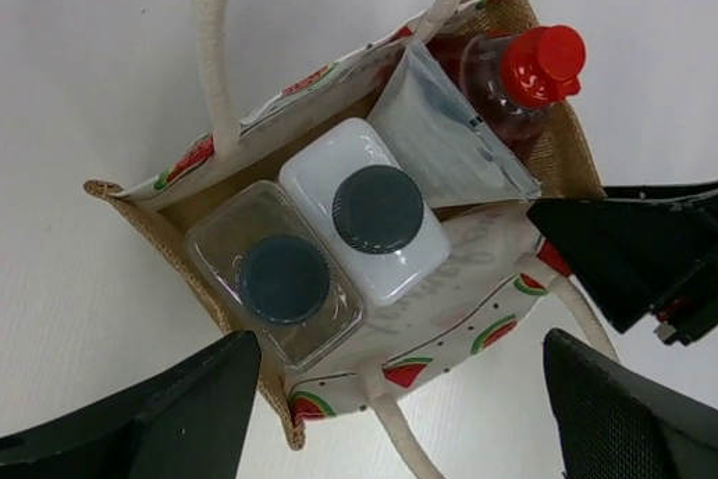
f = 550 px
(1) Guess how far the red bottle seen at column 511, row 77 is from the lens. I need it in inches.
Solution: Approximately 8.4 inches.
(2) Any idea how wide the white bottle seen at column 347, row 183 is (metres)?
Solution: It's about 0.043 metres across.
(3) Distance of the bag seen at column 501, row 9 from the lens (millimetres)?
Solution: Its depth is about 253 millimetres.
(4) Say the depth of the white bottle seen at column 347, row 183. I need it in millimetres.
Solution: I'd estimate 207 millimetres.
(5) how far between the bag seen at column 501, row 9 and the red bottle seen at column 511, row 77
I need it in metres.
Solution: Around 0.063 metres.
